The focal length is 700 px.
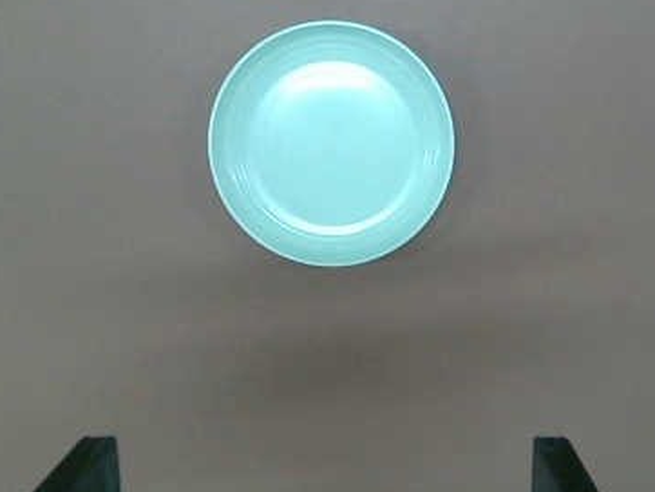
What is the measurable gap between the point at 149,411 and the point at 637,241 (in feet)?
1.476

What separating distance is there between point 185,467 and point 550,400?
1.081 ft

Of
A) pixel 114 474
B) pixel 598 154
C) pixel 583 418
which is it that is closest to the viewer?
pixel 114 474

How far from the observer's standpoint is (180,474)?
650 mm

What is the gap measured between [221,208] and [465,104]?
0.223 meters

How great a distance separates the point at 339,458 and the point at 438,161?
27.9cm

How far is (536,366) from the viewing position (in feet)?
2.015

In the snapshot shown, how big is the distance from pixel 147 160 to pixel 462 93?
269 millimetres

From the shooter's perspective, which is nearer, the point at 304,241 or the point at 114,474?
the point at 114,474

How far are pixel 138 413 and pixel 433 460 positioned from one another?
264mm

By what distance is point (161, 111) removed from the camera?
1.914 ft

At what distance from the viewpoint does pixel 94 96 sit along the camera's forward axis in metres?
0.583

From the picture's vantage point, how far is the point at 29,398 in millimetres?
642

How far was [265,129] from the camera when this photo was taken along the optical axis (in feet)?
1.888

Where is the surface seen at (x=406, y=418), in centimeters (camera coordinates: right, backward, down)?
(7.0, -62.9, 15.1)

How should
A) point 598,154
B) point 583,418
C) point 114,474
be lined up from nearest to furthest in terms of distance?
1. point 114,474
2. point 598,154
3. point 583,418

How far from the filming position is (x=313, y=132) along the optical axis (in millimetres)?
575

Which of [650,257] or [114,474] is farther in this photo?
[650,257]

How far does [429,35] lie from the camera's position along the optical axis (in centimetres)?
56.0

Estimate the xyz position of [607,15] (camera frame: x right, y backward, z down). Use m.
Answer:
(0.230, -0.549, -0.190)

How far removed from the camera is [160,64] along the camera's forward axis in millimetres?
575

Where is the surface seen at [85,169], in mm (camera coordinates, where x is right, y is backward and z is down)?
(-202, -597, -65)

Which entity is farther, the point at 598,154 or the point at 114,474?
the point at 598,154
